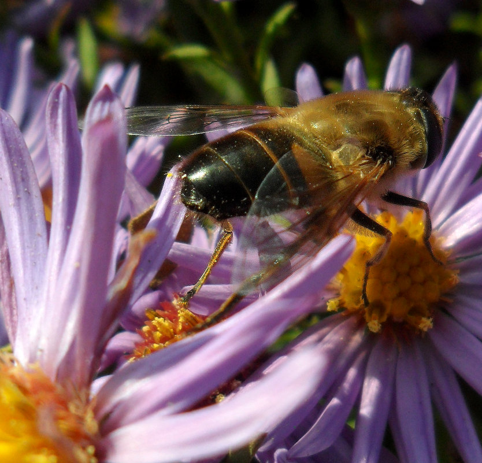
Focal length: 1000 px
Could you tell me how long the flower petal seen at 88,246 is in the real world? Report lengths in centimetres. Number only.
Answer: 1.4
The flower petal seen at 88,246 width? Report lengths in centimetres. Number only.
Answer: 0.2
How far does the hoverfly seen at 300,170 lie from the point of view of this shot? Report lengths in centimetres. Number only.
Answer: 5.2
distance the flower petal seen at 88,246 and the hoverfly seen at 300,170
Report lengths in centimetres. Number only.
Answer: 1.3
